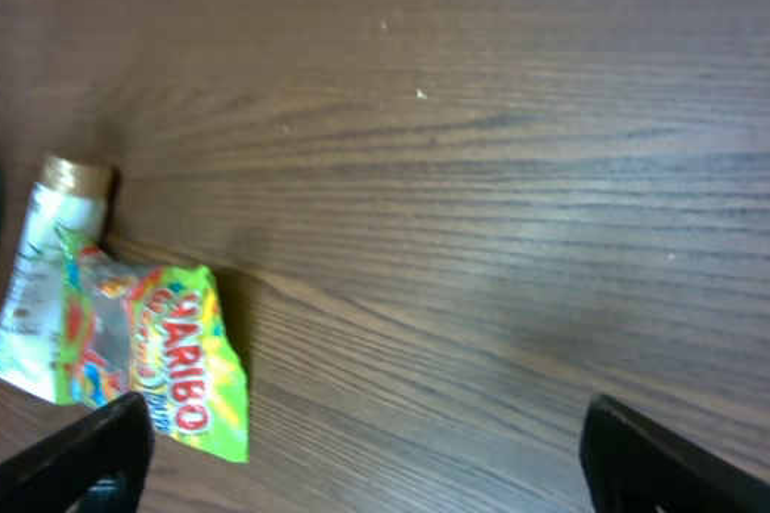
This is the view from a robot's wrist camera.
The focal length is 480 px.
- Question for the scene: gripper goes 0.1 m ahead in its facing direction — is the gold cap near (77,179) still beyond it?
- Yes.
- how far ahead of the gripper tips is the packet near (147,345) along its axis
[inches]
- 7 in.
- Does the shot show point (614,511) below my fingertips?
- Yes.
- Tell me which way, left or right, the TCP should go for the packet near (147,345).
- Left.
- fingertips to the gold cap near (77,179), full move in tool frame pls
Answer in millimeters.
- Left: 220 mm / down: 34 mm / forward: 277 mm.
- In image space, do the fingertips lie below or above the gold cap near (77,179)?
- Below.
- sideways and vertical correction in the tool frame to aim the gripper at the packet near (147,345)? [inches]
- Left: 6 in / down: 5 in.
